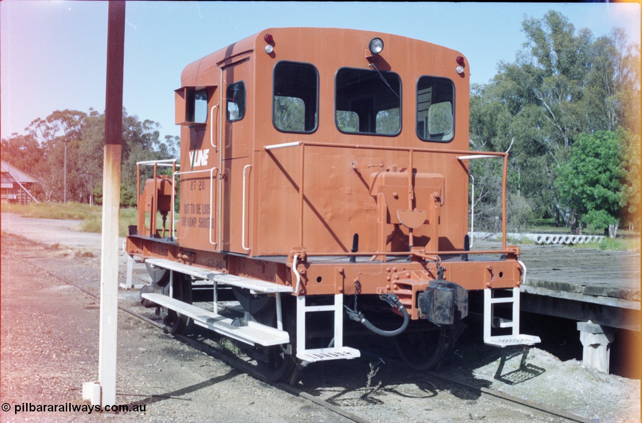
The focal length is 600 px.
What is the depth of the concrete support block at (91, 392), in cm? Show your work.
Edge pixels: (92, 381), (92, 405)
Real size ≈ 20.4 cm
Size in pixels = 405 - 381 = 24 px
Depth = focal length · real size / size in pixels = 600 · 20.4 / 24 = 510.0 cm
